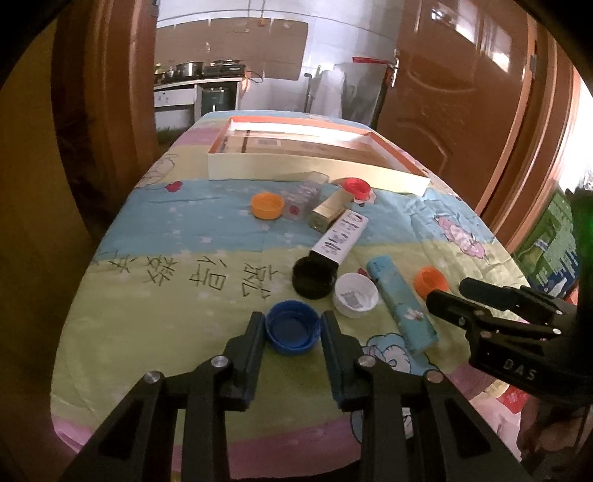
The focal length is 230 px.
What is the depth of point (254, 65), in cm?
147.3
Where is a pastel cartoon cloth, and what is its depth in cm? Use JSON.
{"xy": [178, 275], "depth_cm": 14.4}
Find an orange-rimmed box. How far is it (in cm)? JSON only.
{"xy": [266, 148], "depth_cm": 30.9}
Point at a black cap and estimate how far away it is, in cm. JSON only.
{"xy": [314, 271], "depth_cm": 15.4}
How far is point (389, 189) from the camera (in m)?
0.279
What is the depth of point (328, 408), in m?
0.100
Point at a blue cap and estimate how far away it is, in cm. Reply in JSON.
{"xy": [293, 325], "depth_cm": 12.1}
